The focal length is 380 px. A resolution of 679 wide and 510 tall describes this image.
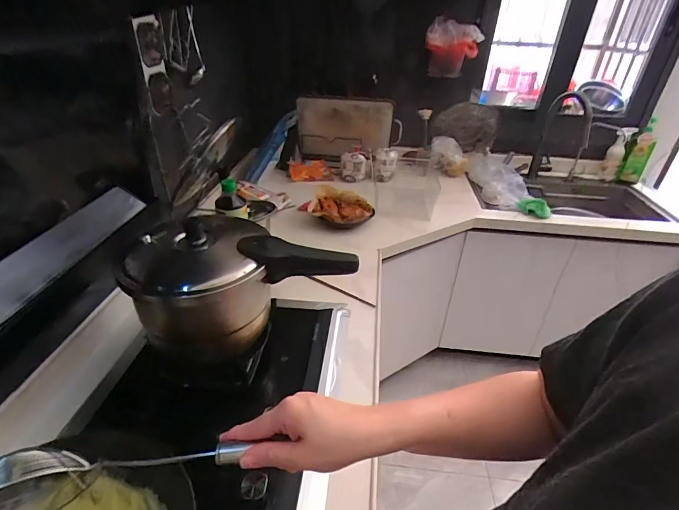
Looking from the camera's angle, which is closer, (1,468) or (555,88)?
(1,468)

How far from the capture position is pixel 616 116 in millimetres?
1751

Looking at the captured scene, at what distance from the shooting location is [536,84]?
6.130ft

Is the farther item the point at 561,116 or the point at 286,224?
the point at 561,116

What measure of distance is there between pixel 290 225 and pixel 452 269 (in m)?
0.729

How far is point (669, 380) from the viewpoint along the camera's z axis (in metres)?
0.214

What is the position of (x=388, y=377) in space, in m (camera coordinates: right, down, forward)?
(0.220, 0.543, 1.695)

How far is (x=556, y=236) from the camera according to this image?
1.397 m

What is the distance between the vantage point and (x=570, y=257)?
4.778ft

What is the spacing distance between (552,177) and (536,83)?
0.504 meters

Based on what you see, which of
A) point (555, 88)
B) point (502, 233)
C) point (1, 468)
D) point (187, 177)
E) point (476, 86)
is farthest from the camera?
point (476, 86)

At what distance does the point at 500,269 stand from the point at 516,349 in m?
0.458

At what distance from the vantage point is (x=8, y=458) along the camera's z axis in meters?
0.364

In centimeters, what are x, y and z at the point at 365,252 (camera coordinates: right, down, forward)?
(7.9, -0.7, 113.5)

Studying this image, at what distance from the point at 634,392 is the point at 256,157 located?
1361 millimetres

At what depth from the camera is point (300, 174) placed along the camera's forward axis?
5.123 feet

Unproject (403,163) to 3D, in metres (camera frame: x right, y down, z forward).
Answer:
(0.271, -0.387, 1.610)

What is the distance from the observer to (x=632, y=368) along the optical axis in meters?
0.242

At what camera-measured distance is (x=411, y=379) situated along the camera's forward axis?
170.7 cm

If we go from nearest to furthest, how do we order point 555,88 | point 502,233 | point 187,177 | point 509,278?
point 187,177 → point 502,233 → point 509,278 → point 555,88

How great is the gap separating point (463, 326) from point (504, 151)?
82.6cm

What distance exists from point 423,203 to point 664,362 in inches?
48.40

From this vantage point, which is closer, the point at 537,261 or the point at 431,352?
the point at 537,261
